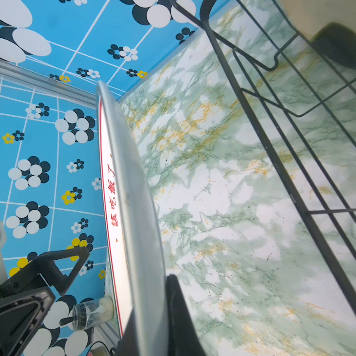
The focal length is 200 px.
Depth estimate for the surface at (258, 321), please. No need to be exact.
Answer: 300 millimetres.
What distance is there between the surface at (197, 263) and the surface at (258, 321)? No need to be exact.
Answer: 116 millimetres.
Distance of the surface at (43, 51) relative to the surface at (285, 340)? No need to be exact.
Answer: 764 millimetres.
